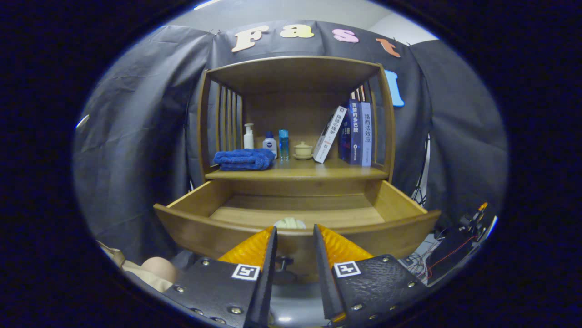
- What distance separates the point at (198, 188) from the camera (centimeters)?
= 33.4
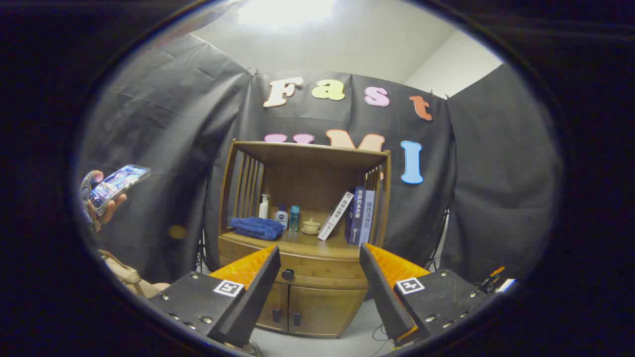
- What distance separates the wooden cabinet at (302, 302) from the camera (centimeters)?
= 41.6
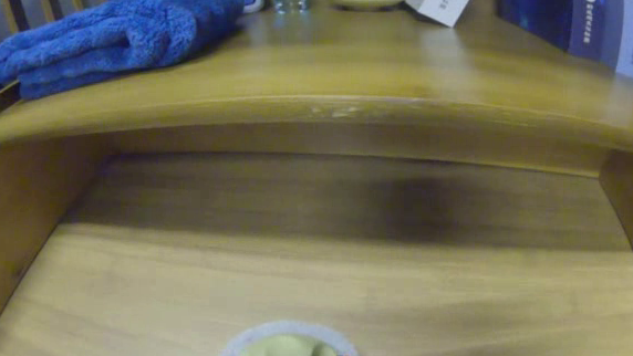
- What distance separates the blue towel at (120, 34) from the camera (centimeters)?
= 18.2
